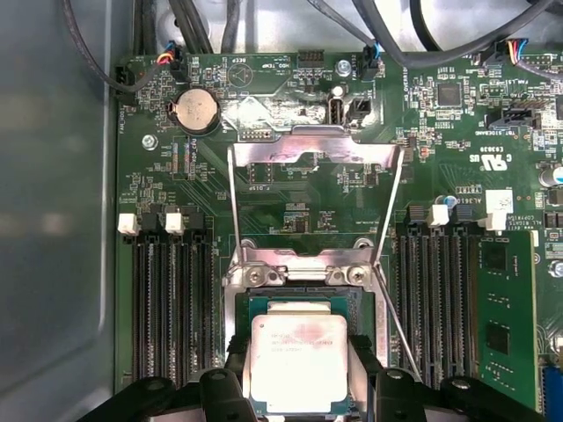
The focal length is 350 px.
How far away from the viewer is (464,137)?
0.17 m

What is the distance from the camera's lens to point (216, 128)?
16.9 centimetres

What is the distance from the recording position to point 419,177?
0.549 ft

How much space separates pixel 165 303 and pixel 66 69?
4.18 inches

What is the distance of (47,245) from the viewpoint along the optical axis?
0.12 metres

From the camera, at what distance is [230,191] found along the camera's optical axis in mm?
168

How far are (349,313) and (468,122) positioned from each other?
4.28 inches

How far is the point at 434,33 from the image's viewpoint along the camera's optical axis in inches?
7.28

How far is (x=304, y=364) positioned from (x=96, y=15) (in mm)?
182

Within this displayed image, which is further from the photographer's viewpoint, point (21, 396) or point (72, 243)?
point (72, 243)

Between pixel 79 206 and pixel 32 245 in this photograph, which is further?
pixel 79 206

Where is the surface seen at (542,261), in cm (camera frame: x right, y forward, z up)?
(12.6, 16.5, -2.2)

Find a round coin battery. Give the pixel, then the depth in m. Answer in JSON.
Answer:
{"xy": [193, 108], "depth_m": 0.164}

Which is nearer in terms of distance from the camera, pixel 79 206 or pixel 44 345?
pixel 44 345

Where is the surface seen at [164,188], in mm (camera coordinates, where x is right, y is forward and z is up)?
(-55, 167, 13)

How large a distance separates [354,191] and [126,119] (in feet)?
0.38

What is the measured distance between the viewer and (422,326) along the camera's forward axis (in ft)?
0.53

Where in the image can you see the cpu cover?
(311, 148)

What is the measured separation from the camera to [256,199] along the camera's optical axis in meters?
0.17
